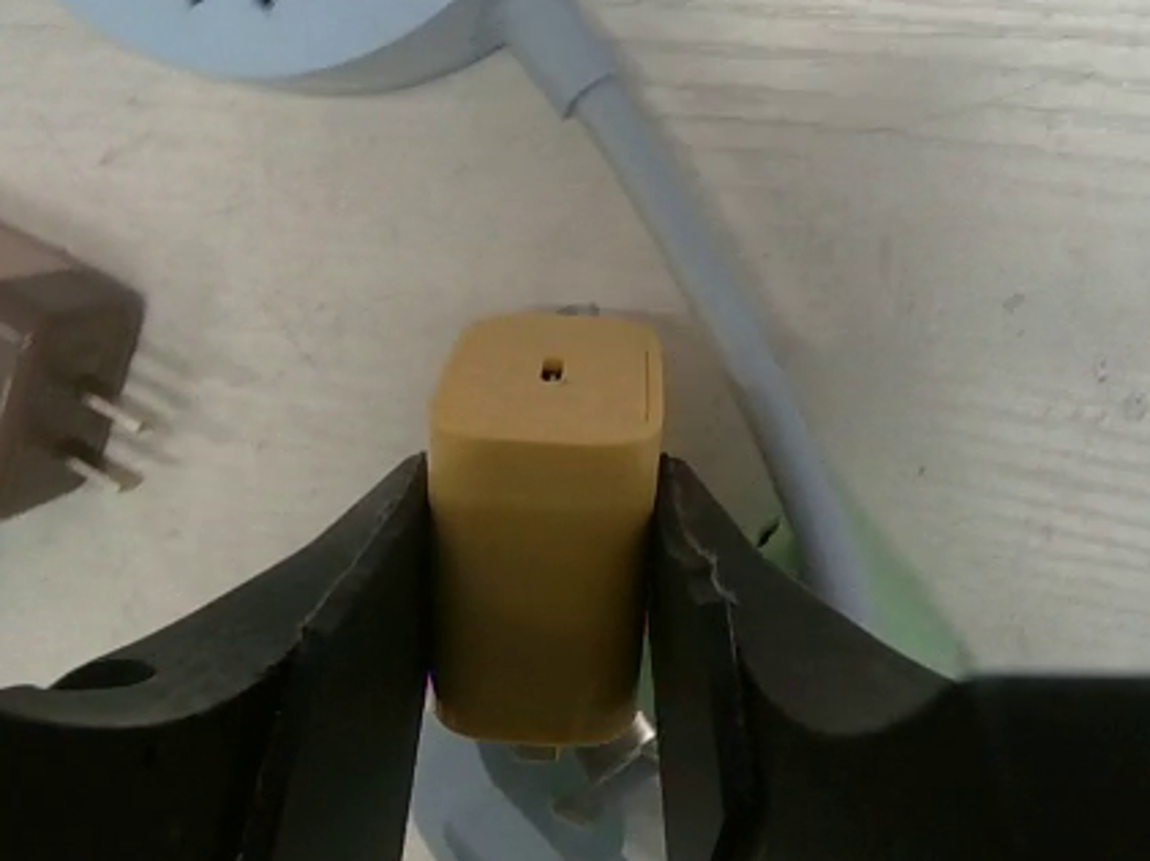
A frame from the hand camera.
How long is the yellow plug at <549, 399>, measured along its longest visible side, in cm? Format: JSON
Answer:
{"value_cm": 5.5}
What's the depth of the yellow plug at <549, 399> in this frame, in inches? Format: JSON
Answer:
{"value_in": 4.9}
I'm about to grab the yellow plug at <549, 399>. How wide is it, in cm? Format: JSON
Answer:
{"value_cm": 2.4}
